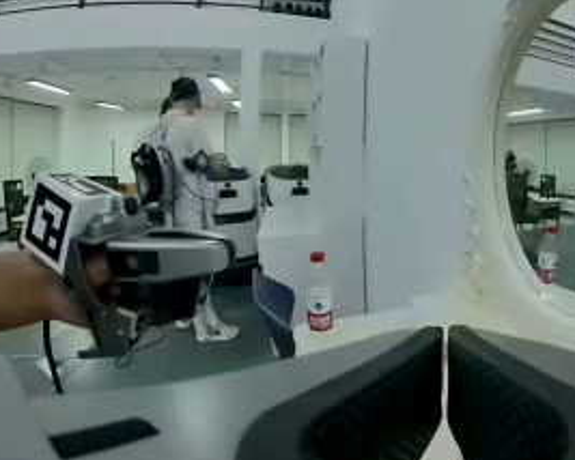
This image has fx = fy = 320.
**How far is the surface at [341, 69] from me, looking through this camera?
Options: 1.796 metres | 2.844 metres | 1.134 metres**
2.844 metres

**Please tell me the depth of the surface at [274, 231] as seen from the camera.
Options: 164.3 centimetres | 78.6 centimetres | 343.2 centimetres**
343.2 centimetres

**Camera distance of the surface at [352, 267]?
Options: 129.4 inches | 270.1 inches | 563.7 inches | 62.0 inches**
129.4 inches

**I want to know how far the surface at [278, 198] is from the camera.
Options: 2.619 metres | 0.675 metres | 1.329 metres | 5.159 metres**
5.159 metres

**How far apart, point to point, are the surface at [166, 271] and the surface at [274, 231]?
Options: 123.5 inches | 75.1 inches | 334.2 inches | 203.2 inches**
123.5 inches

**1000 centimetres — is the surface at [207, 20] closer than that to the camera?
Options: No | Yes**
Yes

